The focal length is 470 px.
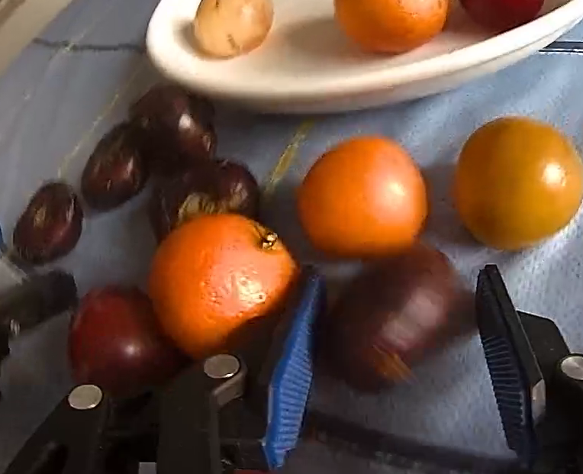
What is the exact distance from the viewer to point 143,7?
363 millimetres

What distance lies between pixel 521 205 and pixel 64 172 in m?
0.250

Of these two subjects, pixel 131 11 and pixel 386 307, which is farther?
pixel 131 11

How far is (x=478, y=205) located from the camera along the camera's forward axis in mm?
115

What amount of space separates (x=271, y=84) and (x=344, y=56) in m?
0.061

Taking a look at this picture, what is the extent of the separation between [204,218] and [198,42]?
132mm

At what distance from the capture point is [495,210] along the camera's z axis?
0.112 metres

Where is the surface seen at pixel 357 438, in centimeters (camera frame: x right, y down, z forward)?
(1.5, 5.5, 11.9)

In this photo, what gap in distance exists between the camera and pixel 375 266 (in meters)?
0.120

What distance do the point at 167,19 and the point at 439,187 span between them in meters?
0.180

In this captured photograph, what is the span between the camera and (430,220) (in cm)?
14.4

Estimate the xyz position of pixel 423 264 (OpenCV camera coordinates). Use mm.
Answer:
(32, 7, 114)

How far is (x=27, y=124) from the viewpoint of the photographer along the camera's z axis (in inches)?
12.95

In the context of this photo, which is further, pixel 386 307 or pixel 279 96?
pixel 279 96

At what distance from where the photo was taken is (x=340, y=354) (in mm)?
109

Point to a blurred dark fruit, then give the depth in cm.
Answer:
(392, 316), 10.5 cm

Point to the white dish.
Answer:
(217,68)

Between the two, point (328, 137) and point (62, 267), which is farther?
point (62, 267)

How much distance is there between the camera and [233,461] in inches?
2.71
